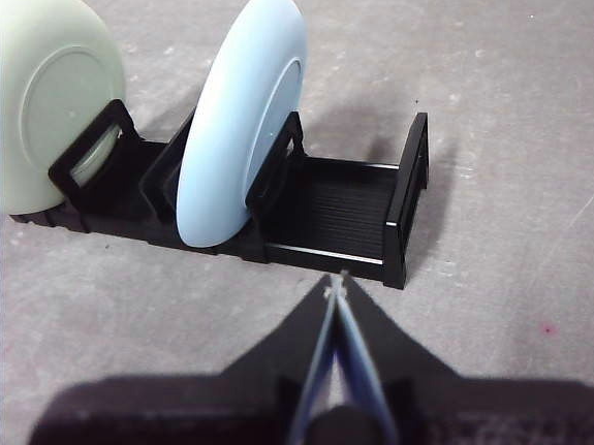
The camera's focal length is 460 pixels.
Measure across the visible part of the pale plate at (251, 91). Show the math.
Actual size ~ 18.0 cm
Opposite edges: (187, 243), (291, 0)
Size in pixels = sqrt((291 - 187)**2 + (243 - 0)**2) = 264 px
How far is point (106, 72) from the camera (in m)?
0.438
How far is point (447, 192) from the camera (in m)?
0.412
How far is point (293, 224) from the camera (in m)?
0.409
